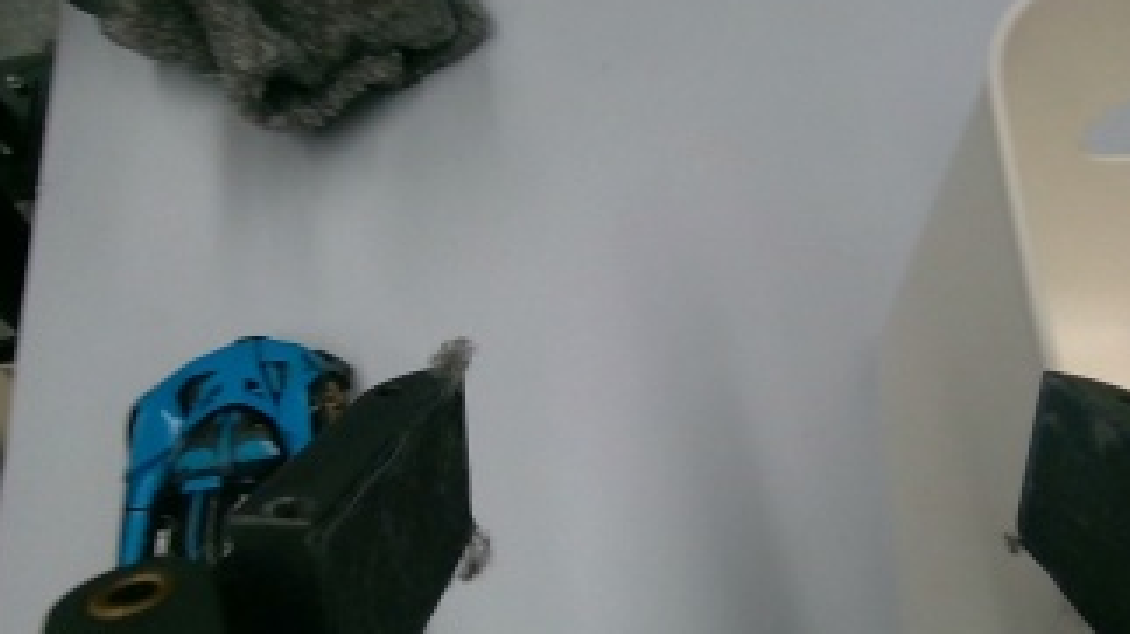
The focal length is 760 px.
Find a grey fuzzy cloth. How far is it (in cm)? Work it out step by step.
Location: (320, 15)
Edge pixels: (106, 31), (484, 31)
Apparent size = 484 − 106 = 378 px
Physical size ≈ 15.6 cm
Depth = focal length × physical size ÷ apparent size = 760 × 15.6 ÷ 378 = 31.4 cm
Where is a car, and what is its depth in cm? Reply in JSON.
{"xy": [243, 408], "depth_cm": 25.9}
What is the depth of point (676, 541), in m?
0.259
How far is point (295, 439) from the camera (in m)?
0.252
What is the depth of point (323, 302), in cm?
30.1
